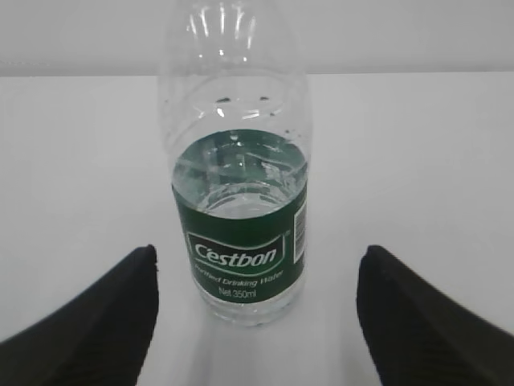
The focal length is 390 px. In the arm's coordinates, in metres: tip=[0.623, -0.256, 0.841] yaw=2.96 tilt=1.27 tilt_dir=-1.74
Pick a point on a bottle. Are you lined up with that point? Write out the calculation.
Bottle: at (238, 241)
Spot straight below the gripper: (261, 375)
Offset right in the picture ≈ -0.007 m
Offset up in the picture ≈ 0.025 m
Picture right, in the arm's axes = (cos(yaw), sin(yaw)) = (cos(2.96), sin(2.96)) = (-0.984, 0.181)
Picture up, in the arm's axes = (-sin(yaw), cos(yaw)) = (-0.181, -0.984)
Move = offset right × picture right + offset up × picture up = -0.007 × (-0.984, 0.181) + 0.025 × (-0.181, -0.984) = (0.002, -0.026) m
Goal = tip + move = (0.623, -0.256) + (0.002, -0.026) = (0.625, -0.282) m
Distance to move = √(0.002² + (-0.026)²) = 0.026 m
Lined up (within 0.02 m)? 0.026 ≥ 0.02, so no
